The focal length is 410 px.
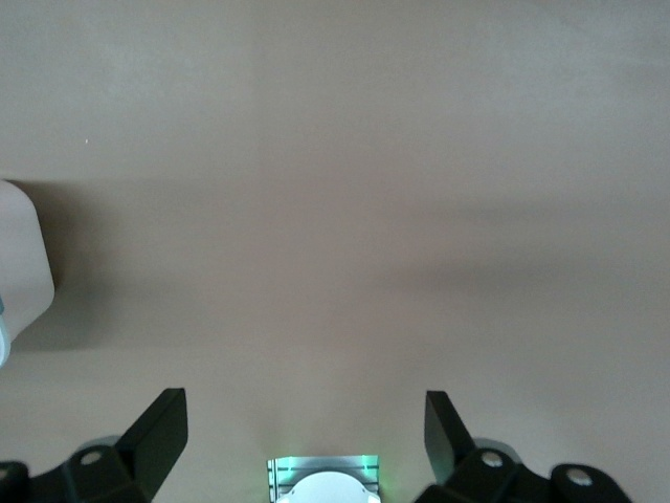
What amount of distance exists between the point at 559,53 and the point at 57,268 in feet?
2.42

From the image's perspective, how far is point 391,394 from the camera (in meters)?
0.66

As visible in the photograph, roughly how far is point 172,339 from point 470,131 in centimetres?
52.3

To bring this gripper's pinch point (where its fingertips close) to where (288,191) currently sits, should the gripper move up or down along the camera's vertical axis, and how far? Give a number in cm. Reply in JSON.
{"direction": "up", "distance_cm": 14.4}

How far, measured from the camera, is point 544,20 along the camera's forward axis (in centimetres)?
49.8

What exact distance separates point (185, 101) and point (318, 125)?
17.1 centimetres

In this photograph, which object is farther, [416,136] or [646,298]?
[646,298]

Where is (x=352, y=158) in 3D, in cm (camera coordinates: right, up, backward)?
(1.9, 12.6, -54.1)

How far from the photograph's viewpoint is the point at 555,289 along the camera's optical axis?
61.2cm

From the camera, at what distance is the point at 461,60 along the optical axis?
0.51 metres

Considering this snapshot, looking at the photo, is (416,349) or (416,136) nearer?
(416,136)

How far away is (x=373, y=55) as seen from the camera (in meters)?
0.50

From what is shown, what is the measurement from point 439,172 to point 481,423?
0.43m

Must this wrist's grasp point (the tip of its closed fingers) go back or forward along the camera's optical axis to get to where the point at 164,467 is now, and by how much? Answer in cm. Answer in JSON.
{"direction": "back", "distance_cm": 3.5}

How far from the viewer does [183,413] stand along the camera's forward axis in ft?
0.49

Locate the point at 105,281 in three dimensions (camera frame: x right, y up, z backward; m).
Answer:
(-0.335, -0.041, -0.581)

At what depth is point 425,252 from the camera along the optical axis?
1.922ft

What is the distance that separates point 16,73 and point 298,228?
15.56 inches

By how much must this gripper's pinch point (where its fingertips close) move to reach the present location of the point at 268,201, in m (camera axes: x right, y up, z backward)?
(-0.084, 0.130, -0.390)

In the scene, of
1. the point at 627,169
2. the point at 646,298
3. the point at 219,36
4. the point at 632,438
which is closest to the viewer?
the point at 219,36

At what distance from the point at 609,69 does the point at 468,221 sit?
0.26 metres

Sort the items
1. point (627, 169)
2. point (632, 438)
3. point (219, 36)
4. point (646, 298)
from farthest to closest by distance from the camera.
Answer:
point (632, 438) > point (646, 298) > point (627, 169) > point (219, 36)

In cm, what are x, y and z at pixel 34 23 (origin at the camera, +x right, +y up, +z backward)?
(-36.1, 27.3, -47.9)

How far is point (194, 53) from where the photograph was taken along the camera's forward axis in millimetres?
494

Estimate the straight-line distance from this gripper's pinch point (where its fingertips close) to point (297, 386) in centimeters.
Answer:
51.0

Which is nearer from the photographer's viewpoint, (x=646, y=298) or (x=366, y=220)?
(x=366, y=220)

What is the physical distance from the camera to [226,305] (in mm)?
600
